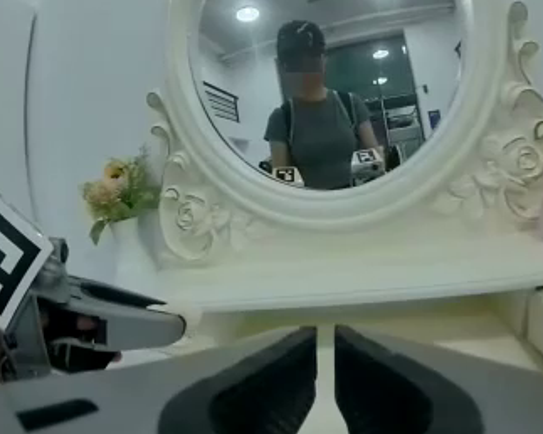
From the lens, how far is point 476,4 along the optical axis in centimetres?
20.4

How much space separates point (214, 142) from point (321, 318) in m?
0.310

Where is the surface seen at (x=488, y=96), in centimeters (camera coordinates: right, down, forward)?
(26.3, -15.2, 22.3)

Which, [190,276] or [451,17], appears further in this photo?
[190,276]

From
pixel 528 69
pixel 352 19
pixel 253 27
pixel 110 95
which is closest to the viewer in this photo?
pixel 528 69

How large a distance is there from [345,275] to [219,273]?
215mm

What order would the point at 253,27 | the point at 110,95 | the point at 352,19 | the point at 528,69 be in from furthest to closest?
the point at 110,95
the point at 253,27
the point at 352,19
the point at 528,69

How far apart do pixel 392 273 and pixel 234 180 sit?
0.252 meters

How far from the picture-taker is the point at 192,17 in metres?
0.392

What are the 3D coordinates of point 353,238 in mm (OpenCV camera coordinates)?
(114, 30, 340)

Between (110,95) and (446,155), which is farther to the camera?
(110,95)

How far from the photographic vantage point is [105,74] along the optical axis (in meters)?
0.523

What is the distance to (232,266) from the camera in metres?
0.418

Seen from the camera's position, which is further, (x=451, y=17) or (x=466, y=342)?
(x=451, y=17)

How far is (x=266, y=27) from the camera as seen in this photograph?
1.177ft

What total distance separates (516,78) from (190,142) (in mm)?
485

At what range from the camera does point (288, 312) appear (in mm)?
376

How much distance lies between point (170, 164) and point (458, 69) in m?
0.473

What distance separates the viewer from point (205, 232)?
0.425m

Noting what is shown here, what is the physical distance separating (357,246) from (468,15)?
14.56 inches

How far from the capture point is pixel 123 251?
18.90 inches

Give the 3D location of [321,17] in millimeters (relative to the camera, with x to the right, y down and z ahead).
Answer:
(65, -308, 323)

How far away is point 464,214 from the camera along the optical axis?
10.71 inches
